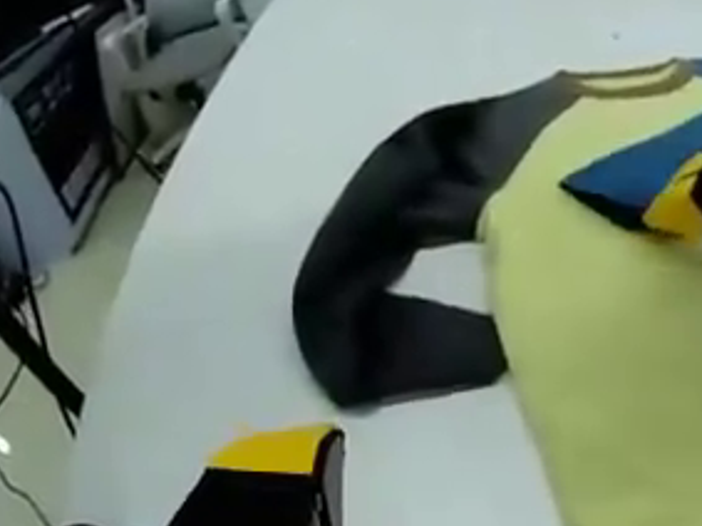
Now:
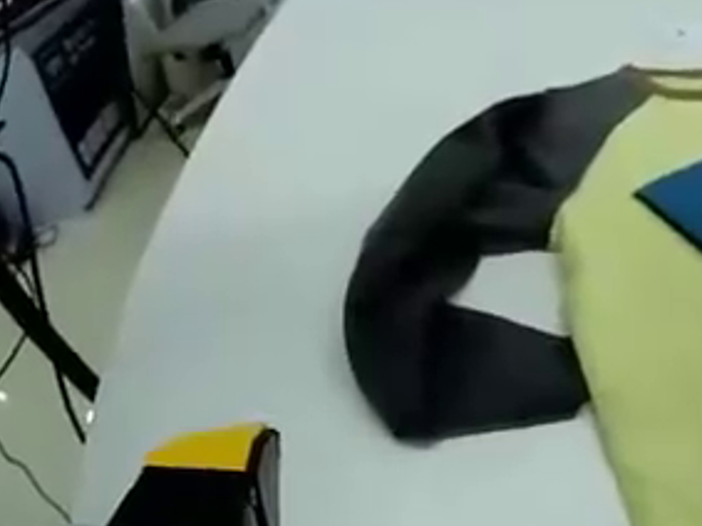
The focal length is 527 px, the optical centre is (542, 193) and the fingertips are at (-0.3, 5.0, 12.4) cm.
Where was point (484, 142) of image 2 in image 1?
[418, 147]
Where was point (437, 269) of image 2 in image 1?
[376, 261]
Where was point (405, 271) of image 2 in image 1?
[346, 265]
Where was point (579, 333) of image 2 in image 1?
[500, 311]
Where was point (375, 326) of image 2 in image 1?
[319, 314]
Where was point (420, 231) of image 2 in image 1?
[361, 229]
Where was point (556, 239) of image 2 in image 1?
[483, 230]
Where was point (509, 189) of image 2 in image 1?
[443, 188]
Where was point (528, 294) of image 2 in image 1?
[457, 280]
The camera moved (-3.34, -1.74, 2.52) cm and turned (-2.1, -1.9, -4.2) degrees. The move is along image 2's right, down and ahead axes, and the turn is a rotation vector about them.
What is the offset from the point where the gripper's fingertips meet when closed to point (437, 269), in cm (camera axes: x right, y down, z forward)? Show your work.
Same point in image 1: (376, 261)
Lens distortion: too large to triangulate
Estimated depth: about 26.6 cm
Right of the camera = (x - centre x) * depth / focal length = (437 - 542) * 26.6 / 527 = -5.3 cm
Down from the camera = (y - centre y) * depth / focal length = (269 - 193) * 26.6 / 527 = 3.8 cm
Offset = (right, down, depth) - fingertips = (-5.3, 3.8, 26.6) - (-0.3, 5.0, 12.4) = (-5.0, -1.2, 14.2) cm
Between the fingers? no
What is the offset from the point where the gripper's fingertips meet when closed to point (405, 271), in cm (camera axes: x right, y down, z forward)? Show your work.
Same point in image 1: (346, 265)
Lens distortion: too large to triangulate
Estimated depth: about 25.3 cm
Right of the camera: about -6.8 cm
Down from the camera: about 3.9 cm
Offset = (right, down, depth) - fingertips = (-6.8, 3.9, 25.3) - (-0.3, 5.0, 12.4) = (-6.5, -1.1, 12.9) cm
Between the fingers? no
